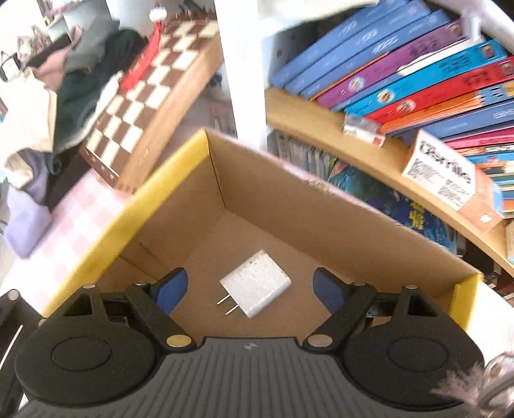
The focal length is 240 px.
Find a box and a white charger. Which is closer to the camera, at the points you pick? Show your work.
Box: at (135, 205), depth ≈ 15.6 cm
White charger: at (255, 284), depth ≈ 20.6 cm
Comparison: 15.6 < 20.6
Answer: box
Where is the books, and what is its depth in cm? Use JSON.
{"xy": [402, 74], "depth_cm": 19.3}
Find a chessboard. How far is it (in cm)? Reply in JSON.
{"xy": [154, 86], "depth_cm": 27.0}
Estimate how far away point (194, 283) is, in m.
0.241
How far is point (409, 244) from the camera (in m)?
0.131
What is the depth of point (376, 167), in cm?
24.7
